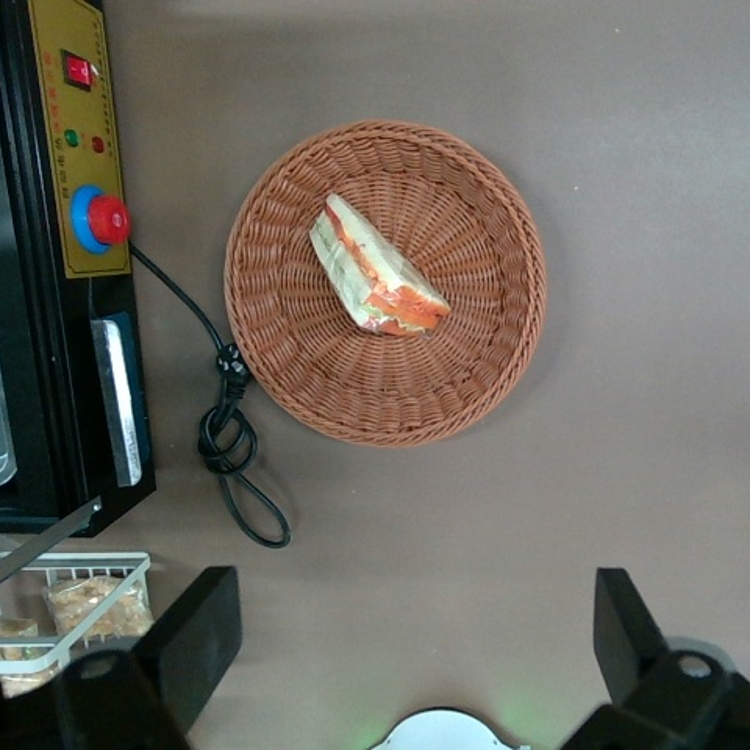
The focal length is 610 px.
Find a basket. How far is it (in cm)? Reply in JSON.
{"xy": [371, 389], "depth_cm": 61.0}
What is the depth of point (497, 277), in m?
0.579
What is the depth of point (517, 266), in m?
0.552
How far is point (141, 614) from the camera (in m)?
0.652
